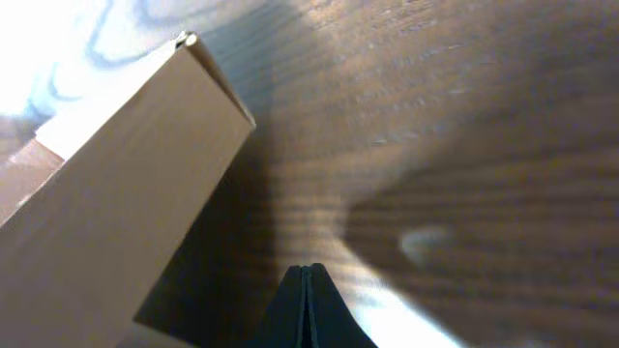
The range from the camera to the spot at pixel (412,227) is 10 cm.
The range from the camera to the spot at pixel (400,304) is 10 cm.
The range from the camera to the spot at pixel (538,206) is 8 cm.
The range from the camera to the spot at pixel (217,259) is 16 cm.
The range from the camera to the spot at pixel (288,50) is 13 cm.
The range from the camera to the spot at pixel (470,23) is 9 cm.
